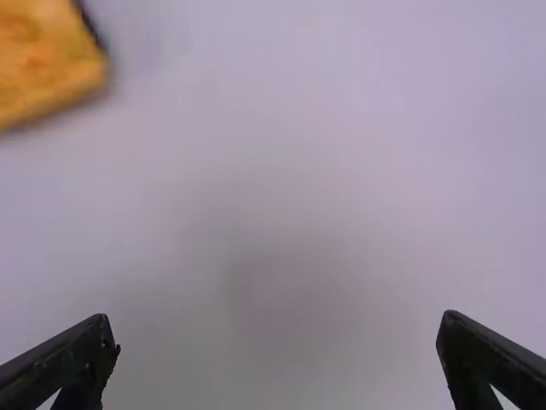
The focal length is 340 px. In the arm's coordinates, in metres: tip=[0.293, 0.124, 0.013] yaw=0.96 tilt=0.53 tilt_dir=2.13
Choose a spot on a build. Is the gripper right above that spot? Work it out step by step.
Build: pixel (43, 64)
Spot straight below the gripper: (249, 292)
Gap right in the image ≈ -0.073 m
Gap up in the image ≈ 0.085 m
Image right, in the arm's axes = (cos(yaw), sin(yaw)) = (cos(0.96), sin(0.96)) = (0.574, 0.819)
Image up, in the arm's axes = (-sin(yaw), cos(yaw)) = (-0.819, 0.574)
Move = gap right · image right + gap up · image up = -0.073 · (0.574, 0.819) + 0.085 · (-0.819, 0.574) = (-0.112, -0.011) m
Target = tip + move = (0.293, 0.124) + (-0.112, -0.011) = (0.181, 0.113) m
Length of the move = √((-0.112)² + (-0.011)²) = 0.113 m
Lined up (within 0.02 m)? 0.113 ≥ 0.02, so no
